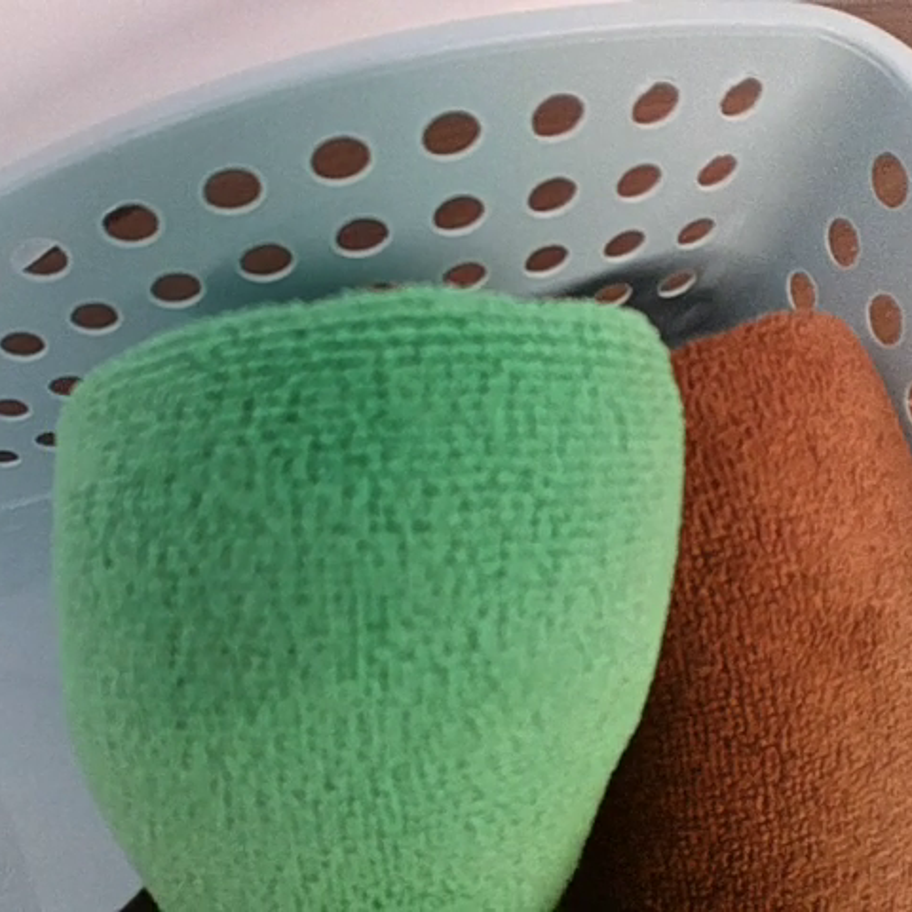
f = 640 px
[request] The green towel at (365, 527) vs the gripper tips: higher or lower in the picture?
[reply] higher
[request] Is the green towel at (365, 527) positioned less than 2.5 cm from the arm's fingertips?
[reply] no
